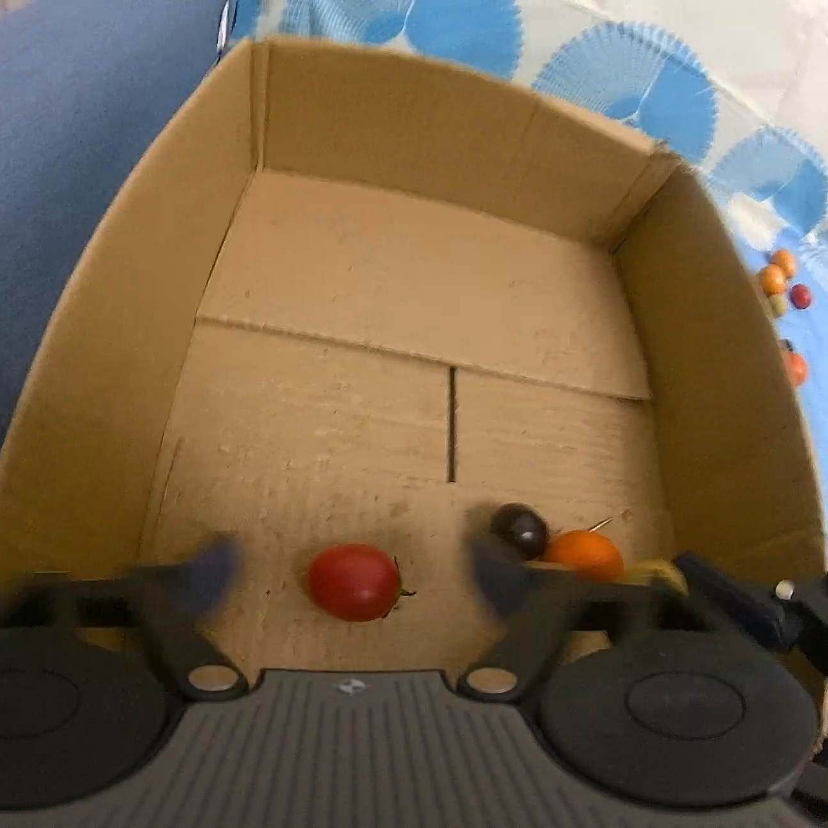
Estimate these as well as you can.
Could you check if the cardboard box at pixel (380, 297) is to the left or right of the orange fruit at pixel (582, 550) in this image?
left
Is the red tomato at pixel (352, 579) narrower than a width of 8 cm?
yes
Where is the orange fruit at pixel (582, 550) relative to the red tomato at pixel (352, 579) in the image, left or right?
right
